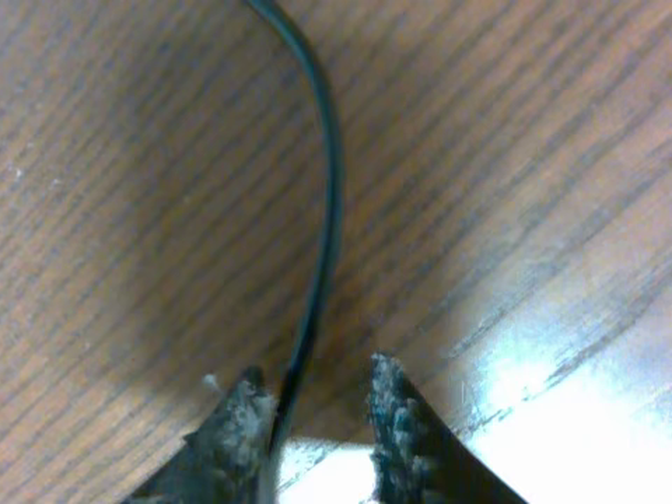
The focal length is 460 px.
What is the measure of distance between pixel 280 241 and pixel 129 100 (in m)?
0.044

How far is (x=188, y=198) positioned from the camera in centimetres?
9.6

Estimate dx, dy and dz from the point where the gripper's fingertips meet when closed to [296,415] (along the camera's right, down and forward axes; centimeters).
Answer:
(-0.3, 0.2, 0.6)

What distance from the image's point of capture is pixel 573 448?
97mm

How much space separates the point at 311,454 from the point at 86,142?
8.5 centimetres

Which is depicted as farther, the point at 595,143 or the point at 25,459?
the point at 25,459

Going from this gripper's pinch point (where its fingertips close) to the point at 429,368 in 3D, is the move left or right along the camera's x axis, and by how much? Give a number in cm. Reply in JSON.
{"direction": "right", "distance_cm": 2.5}

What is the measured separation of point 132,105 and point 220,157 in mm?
22

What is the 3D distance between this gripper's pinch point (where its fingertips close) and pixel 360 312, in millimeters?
24

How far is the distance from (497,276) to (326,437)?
0.051 metres

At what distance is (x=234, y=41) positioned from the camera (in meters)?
0.090

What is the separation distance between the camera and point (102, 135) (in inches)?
3.74

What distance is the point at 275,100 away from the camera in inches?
3.59

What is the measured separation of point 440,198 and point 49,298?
9.1cm

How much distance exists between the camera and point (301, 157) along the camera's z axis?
9.2 cm

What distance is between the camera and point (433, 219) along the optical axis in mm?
92

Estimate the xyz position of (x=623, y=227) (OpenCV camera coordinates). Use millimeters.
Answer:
(55, -5, 89)

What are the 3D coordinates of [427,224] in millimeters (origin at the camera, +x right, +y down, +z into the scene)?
(18, -5, 92)

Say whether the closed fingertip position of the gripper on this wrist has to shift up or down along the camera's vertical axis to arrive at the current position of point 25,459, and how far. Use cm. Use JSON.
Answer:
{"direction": "down", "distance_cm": 1.8}

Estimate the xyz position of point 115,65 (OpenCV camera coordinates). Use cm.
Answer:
(-4.6, -3.9, 9.2)

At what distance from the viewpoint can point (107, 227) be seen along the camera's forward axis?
98 millimetres

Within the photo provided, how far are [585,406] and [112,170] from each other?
11.1cm

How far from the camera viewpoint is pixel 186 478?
56mm
